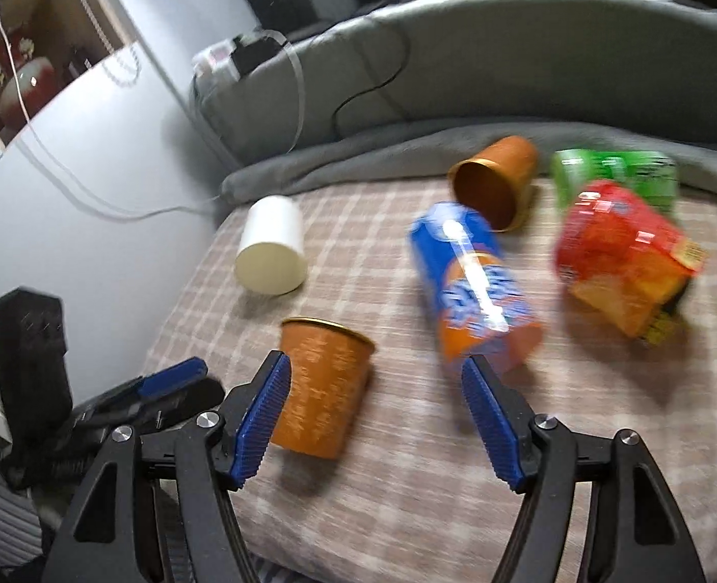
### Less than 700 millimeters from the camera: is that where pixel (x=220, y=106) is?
yes

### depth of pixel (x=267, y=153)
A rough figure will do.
483 millimeters

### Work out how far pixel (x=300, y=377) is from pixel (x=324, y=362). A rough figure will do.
18 millimeters

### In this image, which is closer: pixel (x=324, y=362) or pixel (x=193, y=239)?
pixel (x=324, y=362)

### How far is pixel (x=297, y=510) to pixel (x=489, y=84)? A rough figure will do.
435 millimeters

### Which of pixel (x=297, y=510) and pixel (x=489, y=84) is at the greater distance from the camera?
pixel (x=489, y=84)

